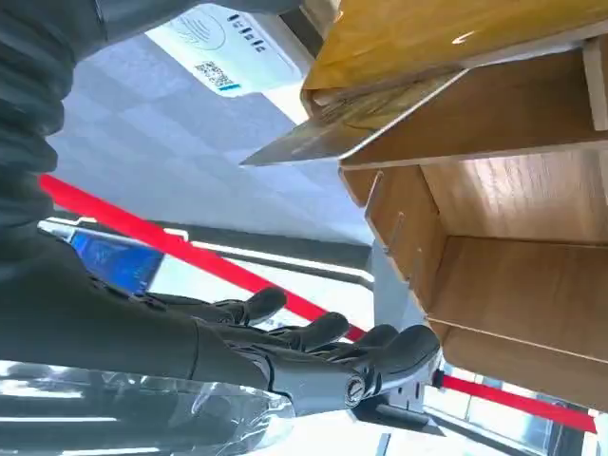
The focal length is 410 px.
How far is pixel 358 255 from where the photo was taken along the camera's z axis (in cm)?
319.3

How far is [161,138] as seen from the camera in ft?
8.77

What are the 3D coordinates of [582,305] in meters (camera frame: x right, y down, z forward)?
(0.124, 0.034, 0.173)

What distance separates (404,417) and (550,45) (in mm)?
1199

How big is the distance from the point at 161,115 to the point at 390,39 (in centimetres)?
243.7

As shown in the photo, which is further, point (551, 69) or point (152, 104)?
point (152, 104)

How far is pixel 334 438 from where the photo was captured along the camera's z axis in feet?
9.35

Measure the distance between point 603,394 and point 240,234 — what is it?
407.8 centimetres

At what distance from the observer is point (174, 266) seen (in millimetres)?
4216

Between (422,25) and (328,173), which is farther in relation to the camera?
(328,173)

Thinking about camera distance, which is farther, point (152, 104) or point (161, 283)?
point (161, 283)

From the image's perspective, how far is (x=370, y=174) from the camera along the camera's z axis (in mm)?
192

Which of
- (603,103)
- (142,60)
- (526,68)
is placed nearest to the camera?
(603,103)

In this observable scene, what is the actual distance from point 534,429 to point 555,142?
3.35m

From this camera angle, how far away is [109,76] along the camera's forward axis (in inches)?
84.22

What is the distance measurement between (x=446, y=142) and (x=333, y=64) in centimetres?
5.3

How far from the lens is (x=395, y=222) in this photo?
0.669 ft

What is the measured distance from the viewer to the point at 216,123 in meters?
2.17

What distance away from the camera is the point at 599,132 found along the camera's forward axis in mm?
104

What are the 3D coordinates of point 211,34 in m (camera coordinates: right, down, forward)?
(-0.046, -0.098, 0.211)

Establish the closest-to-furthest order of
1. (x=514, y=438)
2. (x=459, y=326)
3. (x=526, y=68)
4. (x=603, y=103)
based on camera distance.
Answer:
(x=603, y=103) → (x=526, y=68) → (x=459, y=326) → (x=514, y=438)

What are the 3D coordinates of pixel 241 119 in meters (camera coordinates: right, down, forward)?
(-0.300, -0.531, 2.036)

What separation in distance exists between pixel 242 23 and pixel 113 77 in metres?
2.25
